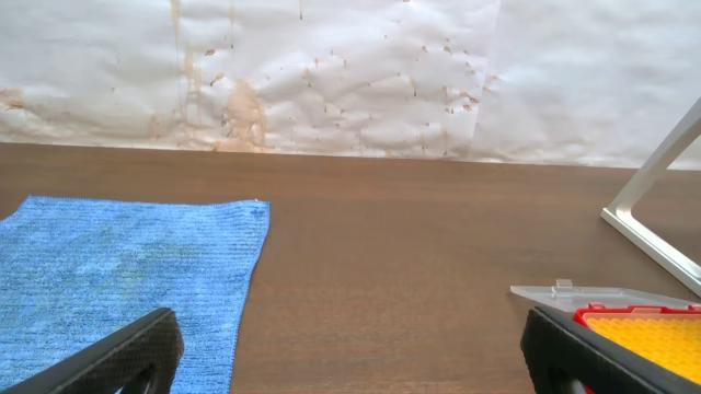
**Question:** To line the hand up with the tip box at column 645, row 328, how far left or right, and how far up or down, in cm? Digits only. Positive means right and up.
**Answer:** +22.1, -13.4

**Question:** how far till the fingertips are even with the tip box at column 645, row 328
Give it in cm. Digits only.
**Answer:** 13.9

**Question:** Do I correct left or right to get aligned with the cloth at column 121, row 275?
**Answer:** left

